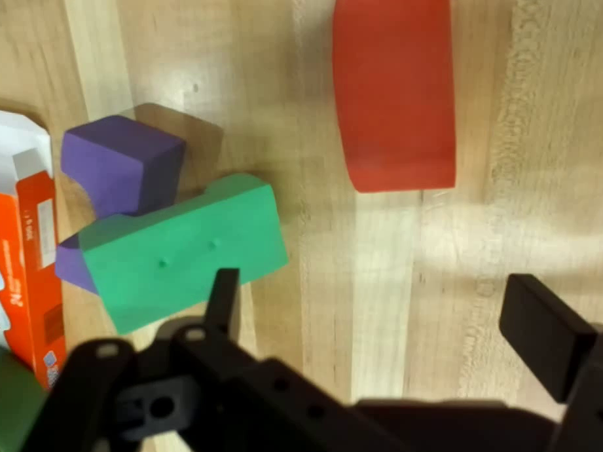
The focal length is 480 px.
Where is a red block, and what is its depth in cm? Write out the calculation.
Location: (395, 98)
Edges: (334, 97), (454, 92)
Apparent size = √((454 - 334)² + (97 - 92)²) = 120 px
True size ≈ 3.7 cm
Distance = focal length × true size / apparent size = 480 × 3.7 / 120 = 14.8 cm
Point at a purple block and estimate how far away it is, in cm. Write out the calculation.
Location: (121, 160)
Edges: (60, 167), (182, 167)
Apparent size = 182 - 60 = 122 px
True size ≈ 5.2 cm
Distance = focal length × true size / apparent size = 480 × 5.2 / 122 = 20.5 cm
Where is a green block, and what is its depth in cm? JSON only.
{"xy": [186, 249], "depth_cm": 17.9}
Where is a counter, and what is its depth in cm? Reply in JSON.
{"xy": [383, 294], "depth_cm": 22.7}
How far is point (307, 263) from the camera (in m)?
0.232
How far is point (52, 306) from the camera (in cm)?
28.2
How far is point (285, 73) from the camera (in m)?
0.200
